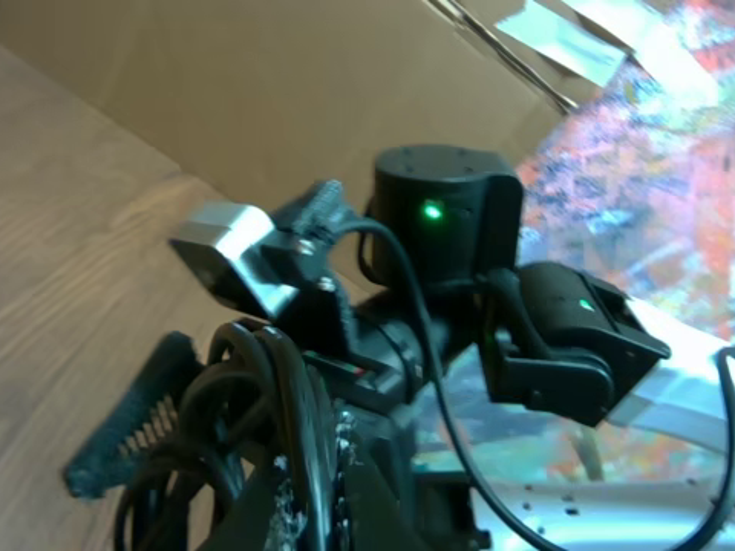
**Could you check if the spot at (95, 182) is closer to the camera than 10 inches? True or false?**
False

**What's the distance to the spot at (104, 394) from the camera position? Round it.**
About 17 inches

**nearer the camera? the spot at (101, 110) or the spot at (20, 228)**
The spot at (20, 228)

**Find the real distance, not the image one, between the spot at (20, 228) and the spot at (95, 182). Round it.**
About 6 inches

**How far does the spot at (235, 114) lie from the point of view of this shot? Round it.**
About 30 inches

